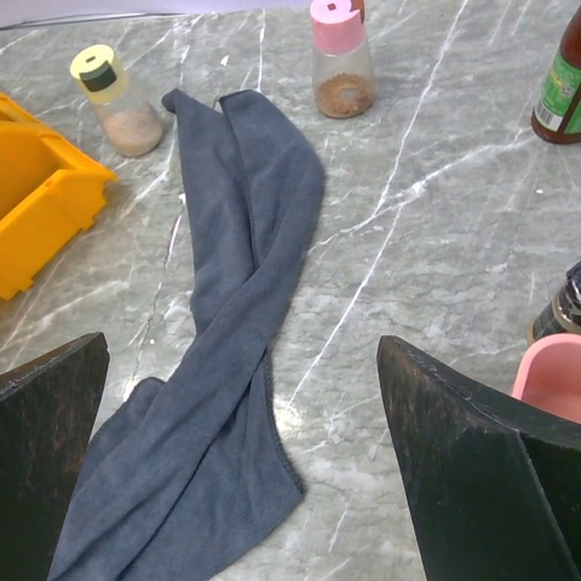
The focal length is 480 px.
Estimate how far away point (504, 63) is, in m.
0.479
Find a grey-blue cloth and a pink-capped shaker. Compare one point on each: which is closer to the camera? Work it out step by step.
Grey-blue cloth: pixel (189, 481), depth: about 36.8 cm
Pink-capped shaker: pixel (345, 78), depth: about 45.5 cm
Depths: 36.8 < 45.5
Closer to the camera: grey-blue cloth
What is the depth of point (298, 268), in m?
0.426
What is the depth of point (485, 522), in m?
0.077
